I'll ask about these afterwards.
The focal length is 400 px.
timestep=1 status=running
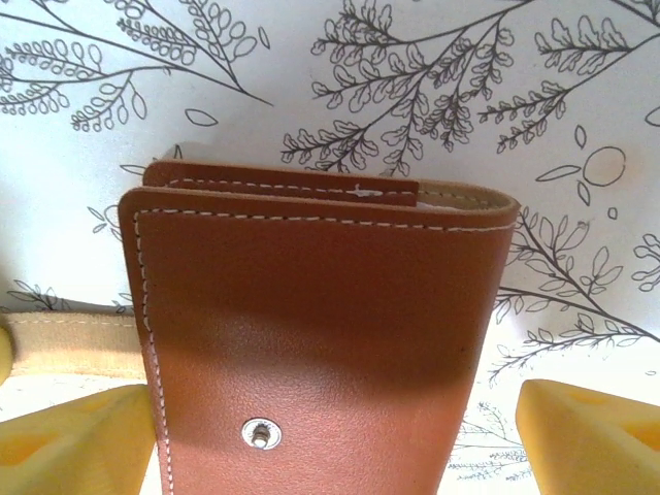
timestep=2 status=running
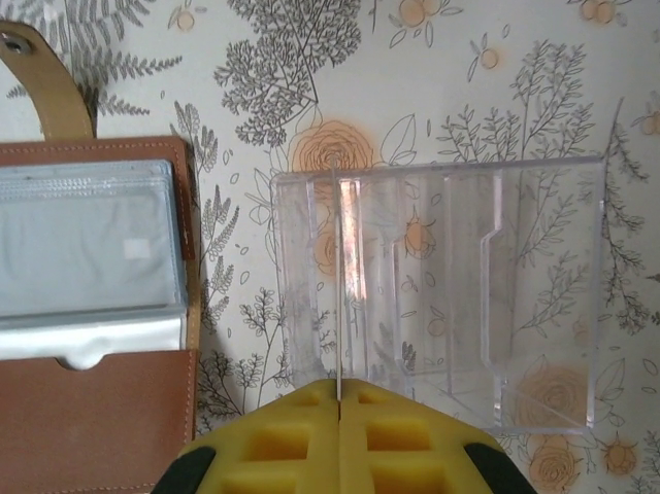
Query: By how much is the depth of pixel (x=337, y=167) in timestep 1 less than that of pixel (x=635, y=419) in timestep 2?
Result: 13.5 centimetres
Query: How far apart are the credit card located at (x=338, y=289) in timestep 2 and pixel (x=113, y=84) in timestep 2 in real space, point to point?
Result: approx. 13.9 centimetres
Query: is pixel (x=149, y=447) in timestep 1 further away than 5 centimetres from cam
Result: yes
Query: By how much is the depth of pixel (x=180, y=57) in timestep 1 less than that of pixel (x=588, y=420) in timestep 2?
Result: 14.2 centimetres
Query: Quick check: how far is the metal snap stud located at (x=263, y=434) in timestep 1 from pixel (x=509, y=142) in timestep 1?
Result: approx. 8.3 centimetres
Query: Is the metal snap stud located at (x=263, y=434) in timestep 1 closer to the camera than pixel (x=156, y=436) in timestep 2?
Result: yes
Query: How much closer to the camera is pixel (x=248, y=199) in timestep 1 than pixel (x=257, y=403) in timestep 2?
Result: 13.8 centimetres
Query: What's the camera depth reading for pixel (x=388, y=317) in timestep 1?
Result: approx. 7.7 centimetres
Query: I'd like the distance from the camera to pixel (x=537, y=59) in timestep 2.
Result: approx. 18.9 centimetres
